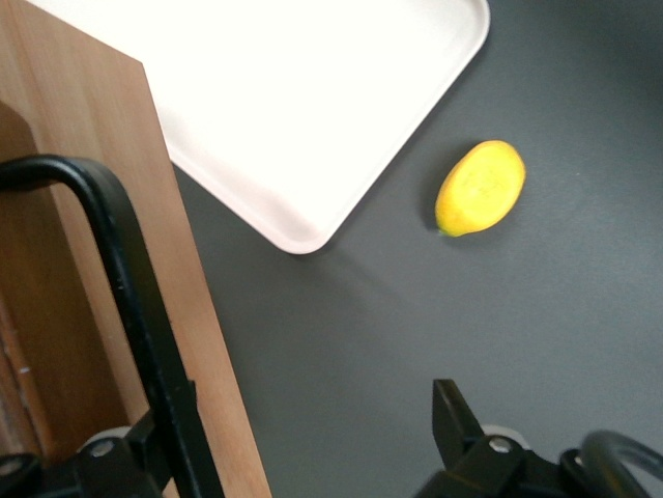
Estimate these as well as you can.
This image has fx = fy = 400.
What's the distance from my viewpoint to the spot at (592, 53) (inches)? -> roughly 12.7 in
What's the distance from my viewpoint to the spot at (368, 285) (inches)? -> roughly 14.9 in
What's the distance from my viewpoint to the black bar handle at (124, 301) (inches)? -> roughly 4.1 in
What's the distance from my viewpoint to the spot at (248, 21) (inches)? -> roughly 13.7 in
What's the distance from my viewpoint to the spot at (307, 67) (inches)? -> roughly 13.8 in
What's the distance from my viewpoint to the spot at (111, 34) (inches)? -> roughly 14.4 in
